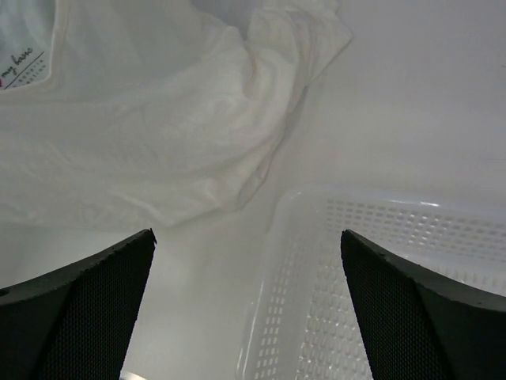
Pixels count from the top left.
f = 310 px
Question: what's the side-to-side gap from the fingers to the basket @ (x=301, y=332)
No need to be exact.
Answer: Right by 0.06 meters

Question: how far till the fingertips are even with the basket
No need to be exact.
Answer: 0.03 meters

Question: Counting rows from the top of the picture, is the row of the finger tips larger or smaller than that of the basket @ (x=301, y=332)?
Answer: Smaller

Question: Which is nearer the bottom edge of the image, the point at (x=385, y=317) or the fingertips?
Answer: The point at (x=385, y=317)

